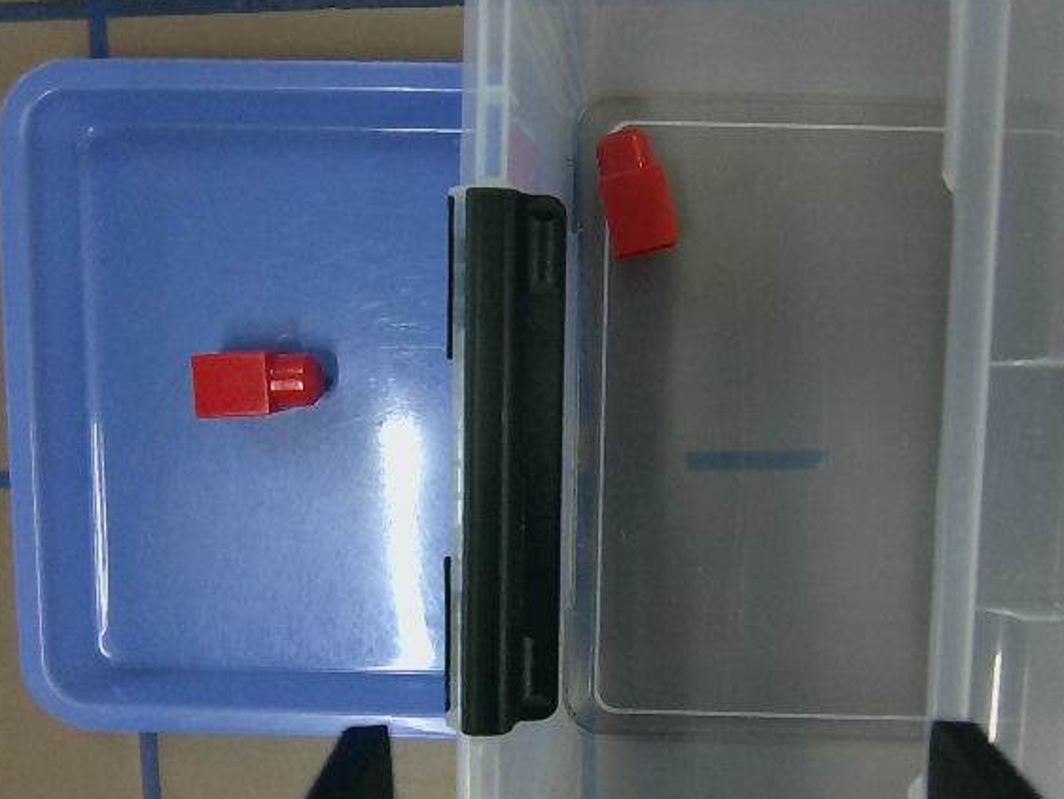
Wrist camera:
Can I get the width of the red block at (258, 383)? Give it in centimeters. Round it. Tell me briefly. Looks like 3 cm.
is the black latch at (514, 250) thinner than 2 cm across
True or false? False
Of the red block at (258, 383) and the black latch at (514, 250), which sits deeper in the scene? Answer in a sentence. The red block is the farther one.
I'm curious how long the black latch at (514, 250) is. Give it in centimeters. Round it. Answer in a sentence. I make the black latch at (514, 250) about 18 cm.
